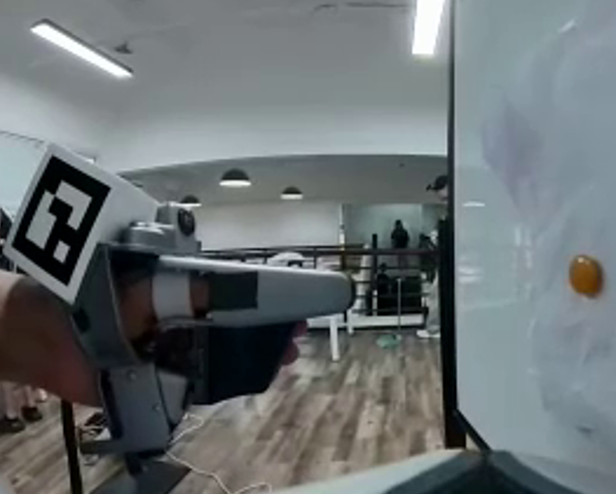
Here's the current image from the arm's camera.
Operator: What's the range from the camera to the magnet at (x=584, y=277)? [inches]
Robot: Roughly 7.6 in.
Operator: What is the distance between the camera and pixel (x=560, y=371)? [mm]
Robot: Roughly 226 mm.
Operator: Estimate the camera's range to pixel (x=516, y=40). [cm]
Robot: Roughly 31.5 cm.
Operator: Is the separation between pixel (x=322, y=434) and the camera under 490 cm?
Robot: Yes.
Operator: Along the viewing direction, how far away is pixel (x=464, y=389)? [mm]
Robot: Roughly 475 mm.
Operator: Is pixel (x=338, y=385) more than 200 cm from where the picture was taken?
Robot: Yes.
